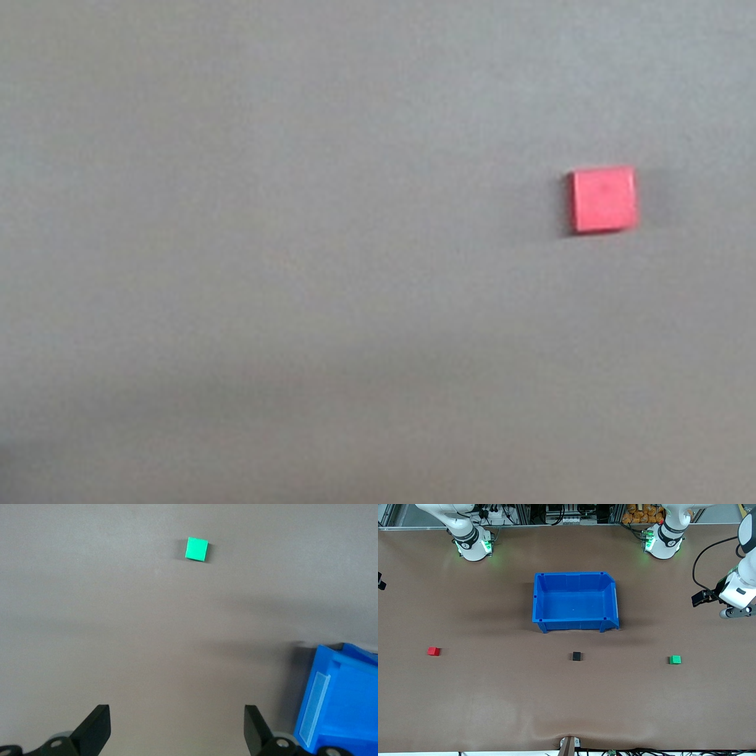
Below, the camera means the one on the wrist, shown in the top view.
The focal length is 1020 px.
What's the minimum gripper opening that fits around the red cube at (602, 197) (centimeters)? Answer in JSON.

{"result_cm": 4.3}

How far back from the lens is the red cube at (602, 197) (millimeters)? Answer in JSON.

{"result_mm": 594}

